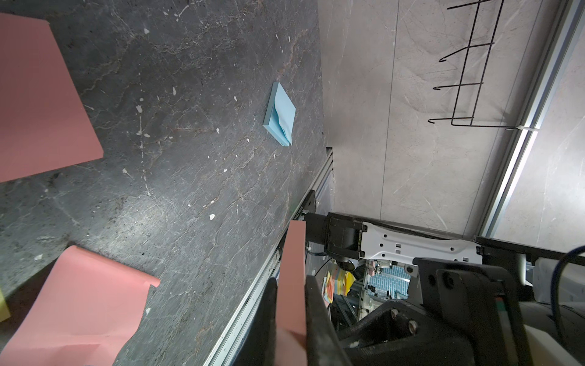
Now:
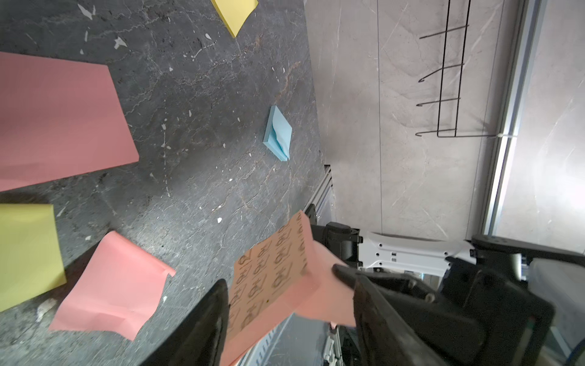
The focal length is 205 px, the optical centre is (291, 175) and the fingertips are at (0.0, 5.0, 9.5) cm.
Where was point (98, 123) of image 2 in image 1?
[37, 106]
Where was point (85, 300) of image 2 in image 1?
[39, 337]
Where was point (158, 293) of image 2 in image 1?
[140, 308]
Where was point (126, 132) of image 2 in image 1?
[84, 118]
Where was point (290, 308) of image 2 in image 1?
out of view
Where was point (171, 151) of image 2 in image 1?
[151, 140]
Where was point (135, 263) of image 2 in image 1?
[107, 279]
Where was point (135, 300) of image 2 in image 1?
[110, 322]
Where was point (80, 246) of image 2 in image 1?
[27, 269]
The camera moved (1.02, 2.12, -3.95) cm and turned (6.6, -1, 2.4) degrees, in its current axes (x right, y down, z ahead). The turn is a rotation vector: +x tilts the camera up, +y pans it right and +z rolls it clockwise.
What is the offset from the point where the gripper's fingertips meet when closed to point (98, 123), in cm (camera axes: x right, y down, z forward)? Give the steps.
In image 1: (37, 106)
Lens distortion: small
Corrected for the turn = (37, 106) rotated by (-6.6, 1, -2.4) degrees = (51, 143)
Parallax in x = 51 - 98 = -47 px
Pixels from centre = 51 - 291 = -240 px
Depth = (focal length * move right - pixels from centre * move ahead) / parallax = (205 * 1.02 - (-240) * (-3.95)) / (-47) = (209.1 - 948) / (-47) = -738.9 / (-47) = 15.7 cm
Right of the camera: about -14.9 cm
Down from the camera: about -3.7 cm
Offset = (right, down, depth) - fingertips = (-14.9, -3.7, 15.7) - (0.0, 5.0, 9.5) = (-14.9, -8.7, 6.2) cm
Between the fingers? no
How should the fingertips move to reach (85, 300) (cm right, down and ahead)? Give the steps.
In image 1: (39, 337)
Lens distortion: small
Corrected for the turn = (39, 337) rotated by (-6.6, 1, -2.4) degrees = (29, 387)
Parallax in y = 387 - 300 = 87 px
Pixels from centre = 387 - 175 = 212 px
Depth = (focal length * move down - pixels from centre * move ahead) / parallax = (205 * 2.12 - 212 * (-3.95)) / 87 = (434.6 - (-837.4)) / 87 = 1272 / 87 = 14.6 cm
Right of the camera: about -14.8 cm
Down from the camera: about 8.4 cm
Offset = (right, down, depth) - fingertips = (-14.8, 8.4, 14.6) - (0.0, 5.0, 9.5) = (-14.8, 3.4, 5.1) cm
Between the fingers? no
